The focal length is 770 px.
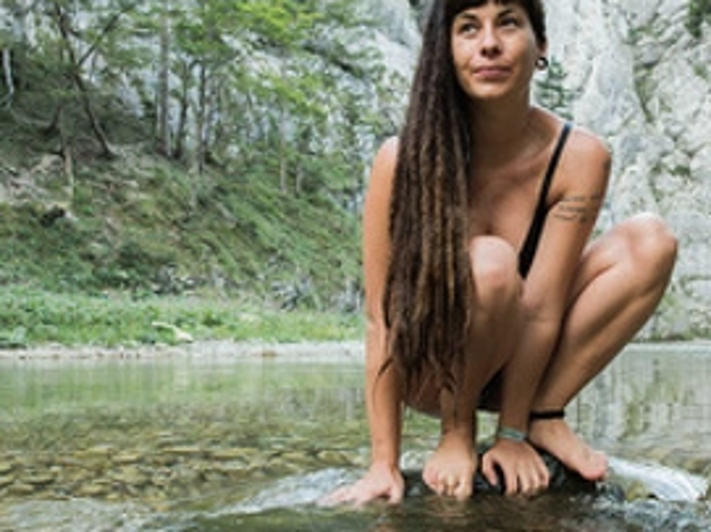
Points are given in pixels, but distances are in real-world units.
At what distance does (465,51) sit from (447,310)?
0.61 meters

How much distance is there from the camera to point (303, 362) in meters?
9.99

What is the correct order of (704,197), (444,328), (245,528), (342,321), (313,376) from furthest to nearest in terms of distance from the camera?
1. (704,197)
2. (342,321)
3. (313,376)
4. (444,328)
5. (245,528)

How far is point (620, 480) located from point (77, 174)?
19059 mm

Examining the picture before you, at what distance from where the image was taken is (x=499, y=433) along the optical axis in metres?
1.95

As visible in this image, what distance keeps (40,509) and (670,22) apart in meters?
48.9

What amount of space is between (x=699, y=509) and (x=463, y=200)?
850mm

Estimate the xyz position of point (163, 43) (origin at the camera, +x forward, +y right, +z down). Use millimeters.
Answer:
(21571, -4947, -5888)

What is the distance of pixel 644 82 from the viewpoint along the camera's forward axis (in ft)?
144

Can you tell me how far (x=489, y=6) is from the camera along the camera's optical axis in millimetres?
1761

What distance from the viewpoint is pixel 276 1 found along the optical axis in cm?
2242

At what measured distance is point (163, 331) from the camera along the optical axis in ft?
41.0

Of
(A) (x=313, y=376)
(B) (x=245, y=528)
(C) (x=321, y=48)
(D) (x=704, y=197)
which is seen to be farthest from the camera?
(D) (x=704, y=197)

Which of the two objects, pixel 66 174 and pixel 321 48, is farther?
pixel 321 48

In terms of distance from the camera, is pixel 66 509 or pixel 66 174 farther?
pixel 66 174

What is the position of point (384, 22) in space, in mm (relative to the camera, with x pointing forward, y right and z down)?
(33146, 1387, -10288)

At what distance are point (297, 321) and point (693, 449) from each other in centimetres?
1365

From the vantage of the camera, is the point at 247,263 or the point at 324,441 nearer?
the point at 324,441

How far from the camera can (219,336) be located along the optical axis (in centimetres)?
1350

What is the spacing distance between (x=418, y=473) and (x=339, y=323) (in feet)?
51.3

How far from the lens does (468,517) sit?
57.6 inches

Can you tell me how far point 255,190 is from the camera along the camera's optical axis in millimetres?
24234

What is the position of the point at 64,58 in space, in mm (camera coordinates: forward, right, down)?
(20927, -7243, -5218)
